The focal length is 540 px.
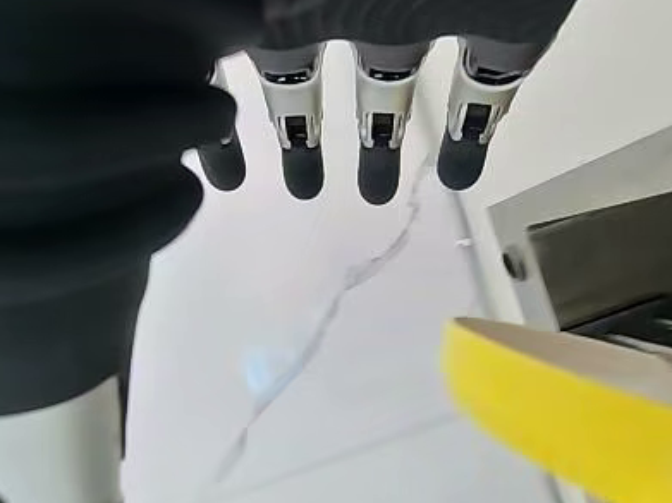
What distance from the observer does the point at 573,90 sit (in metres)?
0.306

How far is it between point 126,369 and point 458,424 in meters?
0.542

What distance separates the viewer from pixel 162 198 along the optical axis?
6.4 centimetres

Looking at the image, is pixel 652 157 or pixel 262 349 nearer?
pixel 652 157

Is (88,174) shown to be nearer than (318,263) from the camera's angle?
Yes

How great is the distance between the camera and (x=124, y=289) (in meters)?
0.065

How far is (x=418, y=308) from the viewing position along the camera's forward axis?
1.825 feet

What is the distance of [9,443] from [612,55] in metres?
0.280

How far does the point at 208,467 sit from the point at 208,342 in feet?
0.442

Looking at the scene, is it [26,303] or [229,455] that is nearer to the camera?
[26,303]

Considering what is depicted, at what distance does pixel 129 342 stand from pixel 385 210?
0.485 meters

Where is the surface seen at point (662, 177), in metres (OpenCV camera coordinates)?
(0.142, -0.032, 0.241)

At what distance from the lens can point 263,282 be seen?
1.831 ft

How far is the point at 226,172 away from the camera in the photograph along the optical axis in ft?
0.605

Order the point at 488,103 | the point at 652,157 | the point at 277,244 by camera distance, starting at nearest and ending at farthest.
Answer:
the point at 488,103, the point at 652,157, the point at 277,244

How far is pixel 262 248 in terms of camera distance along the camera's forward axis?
21.86 inches

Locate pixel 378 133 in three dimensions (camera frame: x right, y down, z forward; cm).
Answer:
(1.3, -3.5, 16.4)

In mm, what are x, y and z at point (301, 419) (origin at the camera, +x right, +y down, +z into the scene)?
(-37, 179, 568)

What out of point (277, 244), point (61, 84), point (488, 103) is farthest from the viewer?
point (277, 244)

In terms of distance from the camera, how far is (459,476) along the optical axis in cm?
56.9

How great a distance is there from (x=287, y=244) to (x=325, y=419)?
0.188 meters

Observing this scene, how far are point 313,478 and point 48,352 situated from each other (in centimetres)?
56.1

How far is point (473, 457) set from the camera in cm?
56.7
